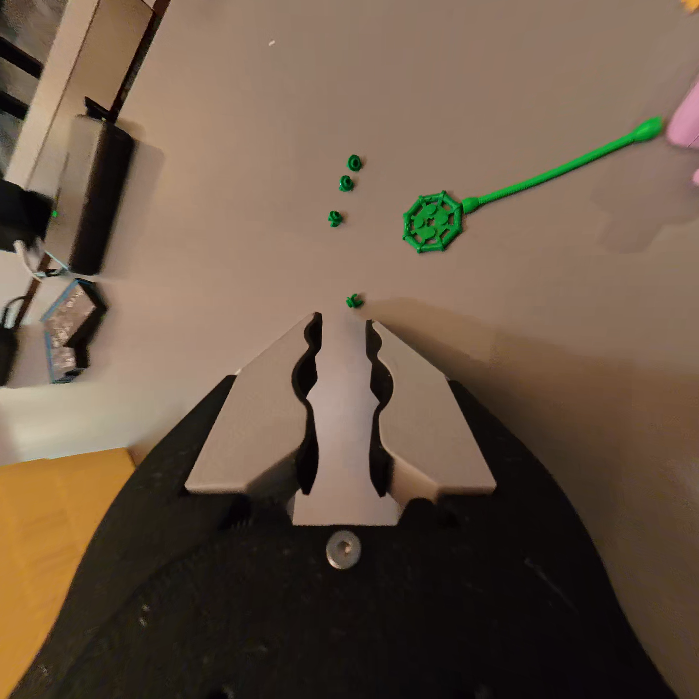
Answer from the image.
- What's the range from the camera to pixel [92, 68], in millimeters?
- Depth: 286mm.
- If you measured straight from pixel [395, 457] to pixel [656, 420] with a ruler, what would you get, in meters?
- I'd say 0.111m.
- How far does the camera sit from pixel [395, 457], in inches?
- Pixel [395, 457] sits about 2.7in away.
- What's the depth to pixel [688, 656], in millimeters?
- Its depth is about 105mm.
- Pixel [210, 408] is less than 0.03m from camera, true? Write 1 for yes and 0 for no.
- 0
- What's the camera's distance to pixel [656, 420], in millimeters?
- Close to 110mm.
